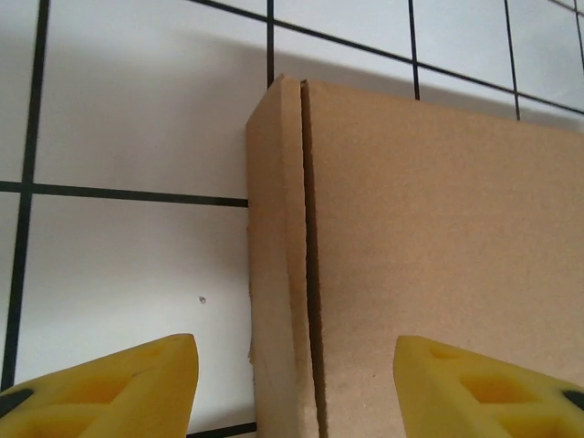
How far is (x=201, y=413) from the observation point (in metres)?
0.150

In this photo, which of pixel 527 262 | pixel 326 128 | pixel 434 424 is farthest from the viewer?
pixel 527 262

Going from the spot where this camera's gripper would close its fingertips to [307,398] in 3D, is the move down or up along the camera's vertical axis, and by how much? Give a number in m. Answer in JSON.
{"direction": "down", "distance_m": 0.023}

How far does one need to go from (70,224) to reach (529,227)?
20.8cm

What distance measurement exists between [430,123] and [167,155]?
0.115 m

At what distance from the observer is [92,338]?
138mm

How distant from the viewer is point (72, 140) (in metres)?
0.144

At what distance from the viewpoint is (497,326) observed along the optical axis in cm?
15.8

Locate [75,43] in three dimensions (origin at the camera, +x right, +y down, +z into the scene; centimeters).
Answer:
(-9.0, -7.4, 14.9)

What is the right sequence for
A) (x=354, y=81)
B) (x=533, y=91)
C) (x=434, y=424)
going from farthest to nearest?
(x=533, y=91), (x=354, y=81), (x=434, y=424)

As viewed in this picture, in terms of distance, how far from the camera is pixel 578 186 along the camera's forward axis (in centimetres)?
20.0

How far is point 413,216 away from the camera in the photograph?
0.477 ft

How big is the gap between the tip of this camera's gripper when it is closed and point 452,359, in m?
0.038

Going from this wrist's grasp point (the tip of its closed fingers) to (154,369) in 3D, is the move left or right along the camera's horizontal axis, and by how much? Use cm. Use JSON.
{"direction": "left", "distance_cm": 2.9}

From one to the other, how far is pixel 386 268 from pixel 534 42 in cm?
27.7

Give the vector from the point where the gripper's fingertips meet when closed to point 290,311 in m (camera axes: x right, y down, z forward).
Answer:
(-0.001, -0.004, 0.025)

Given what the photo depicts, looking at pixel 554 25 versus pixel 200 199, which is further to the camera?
pixel 554 25

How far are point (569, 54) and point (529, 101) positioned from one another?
0.085 metres

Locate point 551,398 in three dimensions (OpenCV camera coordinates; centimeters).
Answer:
(4.5, 3.1, 6.2)

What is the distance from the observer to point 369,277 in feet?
0.433

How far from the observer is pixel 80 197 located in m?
0.143

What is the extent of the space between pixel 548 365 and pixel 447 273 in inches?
3.05

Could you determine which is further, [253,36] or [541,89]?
[541,89]

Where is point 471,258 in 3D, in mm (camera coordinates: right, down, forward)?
(79, 16, 157)

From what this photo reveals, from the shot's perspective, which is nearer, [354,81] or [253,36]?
[253,36]

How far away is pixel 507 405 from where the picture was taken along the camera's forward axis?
0.060m

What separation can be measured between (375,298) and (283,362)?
40 millimetres
